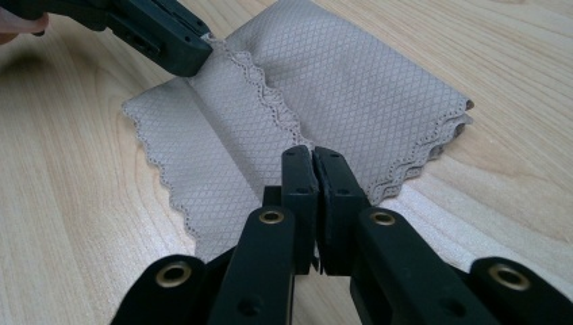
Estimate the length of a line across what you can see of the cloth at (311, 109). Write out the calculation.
Actual size ~ 13.0 cm
Opposite edges: (165, 183), (409, 61)
Size in pixels = sqrt((409 - 165)**2 + (183 - 61)**2) = 273 px
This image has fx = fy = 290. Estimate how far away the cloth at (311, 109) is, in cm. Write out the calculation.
Distance = focal length * actual size / size in pixels = 290 * 13.0 / 273 = 13.8 cm
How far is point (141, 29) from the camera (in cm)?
12.9
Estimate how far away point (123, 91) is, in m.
0.17
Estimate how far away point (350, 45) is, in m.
0.15
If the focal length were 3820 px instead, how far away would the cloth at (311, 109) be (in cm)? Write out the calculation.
Distance = focal length * actual size / size in pixels = 3820 * 13.0 / 273 = 181.9 cm
